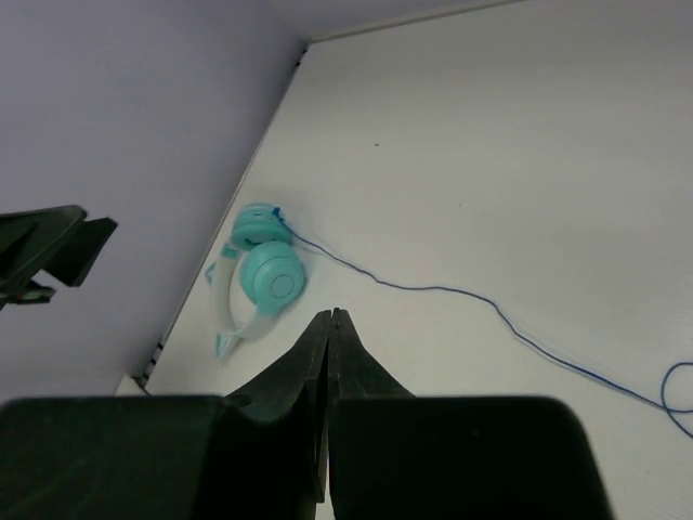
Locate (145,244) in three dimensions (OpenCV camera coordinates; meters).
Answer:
(-0.358, -0.033, 0.750)

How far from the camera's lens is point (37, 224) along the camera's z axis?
346 mm

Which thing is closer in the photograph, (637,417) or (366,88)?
(637,417)

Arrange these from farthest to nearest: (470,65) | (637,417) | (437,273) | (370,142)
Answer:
(370,142), (470,65), (437,273), (637,417)

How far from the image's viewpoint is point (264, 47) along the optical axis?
2.636 feet

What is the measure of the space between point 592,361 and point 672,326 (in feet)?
0.198

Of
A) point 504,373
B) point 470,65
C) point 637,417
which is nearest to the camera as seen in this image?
point 637,417

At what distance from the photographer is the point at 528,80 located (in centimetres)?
47.4

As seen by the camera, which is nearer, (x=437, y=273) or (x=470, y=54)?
(x=437, y=273)

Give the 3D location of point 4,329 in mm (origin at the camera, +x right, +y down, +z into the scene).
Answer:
(-525, 102, 646)

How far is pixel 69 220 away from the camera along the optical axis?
35.0cm

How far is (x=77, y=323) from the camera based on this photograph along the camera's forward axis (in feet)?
2.330

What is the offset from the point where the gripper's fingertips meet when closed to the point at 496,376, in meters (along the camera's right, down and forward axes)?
(0.136, 0.081, 0.230)

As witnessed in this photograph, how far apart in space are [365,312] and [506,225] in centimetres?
18.1

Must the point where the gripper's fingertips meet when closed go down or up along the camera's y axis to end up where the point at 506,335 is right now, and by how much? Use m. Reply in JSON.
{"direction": "down", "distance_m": 0.046}

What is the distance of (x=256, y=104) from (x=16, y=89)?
0.373m

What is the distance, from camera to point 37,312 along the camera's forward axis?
0.668 meters

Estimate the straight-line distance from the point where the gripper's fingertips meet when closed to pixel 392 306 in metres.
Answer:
0.333

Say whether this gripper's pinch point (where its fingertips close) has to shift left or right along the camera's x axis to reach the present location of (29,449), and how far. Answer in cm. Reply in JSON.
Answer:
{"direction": "left", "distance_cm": 1.8}

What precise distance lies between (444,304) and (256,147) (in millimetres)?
560

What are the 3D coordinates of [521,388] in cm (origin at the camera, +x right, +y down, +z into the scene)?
(14.7, 10.6, 36.2)

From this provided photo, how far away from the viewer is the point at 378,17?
0.705m

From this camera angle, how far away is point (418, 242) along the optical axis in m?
0.486

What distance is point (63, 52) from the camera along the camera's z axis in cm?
60.9

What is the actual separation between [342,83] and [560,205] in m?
0.435

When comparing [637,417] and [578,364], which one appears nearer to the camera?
[637,417]

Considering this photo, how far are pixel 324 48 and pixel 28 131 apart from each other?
492 millimetres
